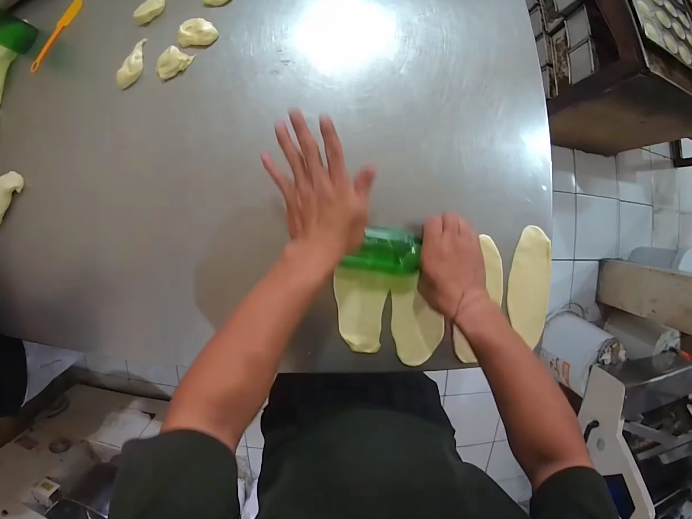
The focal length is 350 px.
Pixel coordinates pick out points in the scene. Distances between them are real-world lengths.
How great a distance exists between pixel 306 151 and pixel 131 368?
3.679 ft

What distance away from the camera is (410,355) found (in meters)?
0.506

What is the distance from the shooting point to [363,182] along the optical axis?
0.408 meters

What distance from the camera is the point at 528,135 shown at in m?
0.471

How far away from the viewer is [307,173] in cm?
39.1

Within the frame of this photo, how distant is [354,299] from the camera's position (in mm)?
494

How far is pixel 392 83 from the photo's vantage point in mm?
466

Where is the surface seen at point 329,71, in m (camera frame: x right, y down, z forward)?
(-0.024, -0.281, 0.464)

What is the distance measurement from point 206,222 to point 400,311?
321 millimetres

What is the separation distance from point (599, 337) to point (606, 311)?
0.426 metres

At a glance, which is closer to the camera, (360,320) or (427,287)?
(427,287)

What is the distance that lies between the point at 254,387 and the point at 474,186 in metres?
0.402

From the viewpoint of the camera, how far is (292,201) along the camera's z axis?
1.322 ft

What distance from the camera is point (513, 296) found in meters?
0.494

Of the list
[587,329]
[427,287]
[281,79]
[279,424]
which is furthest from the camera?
[587,329]

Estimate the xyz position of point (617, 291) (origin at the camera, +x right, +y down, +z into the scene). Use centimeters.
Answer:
(127.0, 14.7, 125.6)

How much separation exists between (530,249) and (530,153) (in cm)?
15.1

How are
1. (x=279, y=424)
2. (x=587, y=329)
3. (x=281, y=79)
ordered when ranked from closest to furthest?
(x=281, y=79) < (x=279, y=424) < (x=587, y=329)

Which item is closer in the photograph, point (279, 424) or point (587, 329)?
point (279, 424)

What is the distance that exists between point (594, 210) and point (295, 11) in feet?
4.997

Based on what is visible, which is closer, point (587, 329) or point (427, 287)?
point (427, 287)

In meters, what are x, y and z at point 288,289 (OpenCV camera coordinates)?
(-0.060, 0.032, 0.364)

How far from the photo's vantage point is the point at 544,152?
0.472 meters
